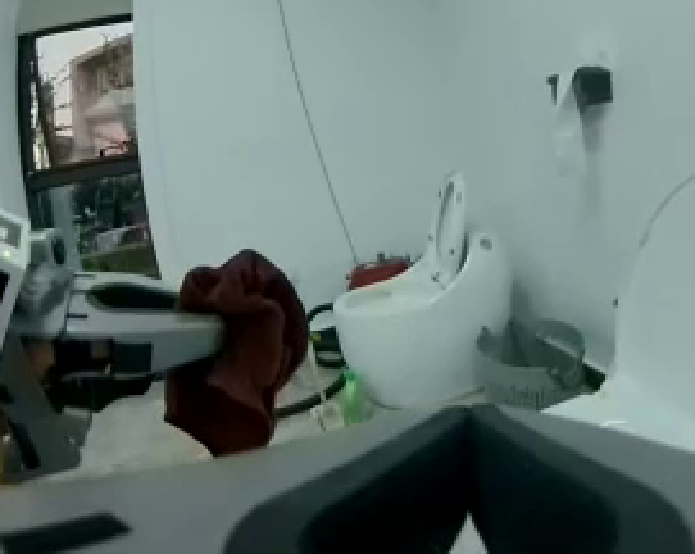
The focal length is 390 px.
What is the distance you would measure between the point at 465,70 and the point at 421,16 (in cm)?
48.2

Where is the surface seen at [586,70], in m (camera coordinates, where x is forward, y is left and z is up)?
(0.827, -0.632, 0.567)

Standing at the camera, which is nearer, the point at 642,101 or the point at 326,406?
the point at 642,101

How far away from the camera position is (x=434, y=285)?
1.56 metres

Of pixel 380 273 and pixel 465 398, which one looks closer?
pixel 465 398

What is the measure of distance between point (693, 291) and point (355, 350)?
110.7cm

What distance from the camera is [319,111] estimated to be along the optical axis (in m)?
1.88

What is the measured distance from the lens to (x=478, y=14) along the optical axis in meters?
1.41

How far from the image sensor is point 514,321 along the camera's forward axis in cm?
128.2

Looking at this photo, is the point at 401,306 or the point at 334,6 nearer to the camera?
the point at 401,306

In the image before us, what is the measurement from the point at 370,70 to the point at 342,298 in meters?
1.19

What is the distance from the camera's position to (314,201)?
6.535 feet

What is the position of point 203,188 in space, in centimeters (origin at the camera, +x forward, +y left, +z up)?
(191.1, 71.4, 41.2)

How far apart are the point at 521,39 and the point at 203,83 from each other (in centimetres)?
148.6

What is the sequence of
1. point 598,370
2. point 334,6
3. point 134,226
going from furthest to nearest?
point 134,226 > point 334,6 > point 598,370

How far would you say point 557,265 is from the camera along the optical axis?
128.8 centimetres

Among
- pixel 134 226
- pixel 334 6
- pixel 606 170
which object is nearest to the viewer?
pixel 606 170

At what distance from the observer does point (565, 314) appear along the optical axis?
1301mm

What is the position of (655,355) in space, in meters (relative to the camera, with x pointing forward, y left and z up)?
(0.540, -0.521, -0.159)

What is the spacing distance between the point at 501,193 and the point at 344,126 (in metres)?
0.87

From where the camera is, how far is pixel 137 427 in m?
1.74

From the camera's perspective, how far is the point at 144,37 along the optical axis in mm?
1689

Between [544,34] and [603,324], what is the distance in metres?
1.04
